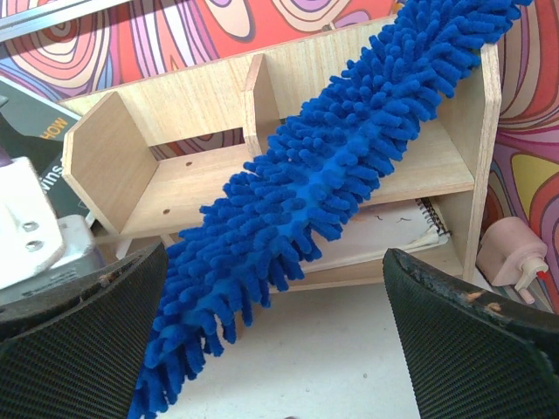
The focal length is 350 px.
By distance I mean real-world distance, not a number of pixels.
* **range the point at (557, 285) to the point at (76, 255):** 0.555 metres.
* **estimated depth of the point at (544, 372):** 0.061 metres.
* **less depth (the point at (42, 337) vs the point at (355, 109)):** The point at (42, 337).
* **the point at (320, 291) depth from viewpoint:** 0.556 metres.
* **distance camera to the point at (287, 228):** 0.208 metres.
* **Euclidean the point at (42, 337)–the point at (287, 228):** 0.148 metres.
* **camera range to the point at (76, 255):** 0.142 metres.
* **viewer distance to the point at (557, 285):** 0.453 metres.
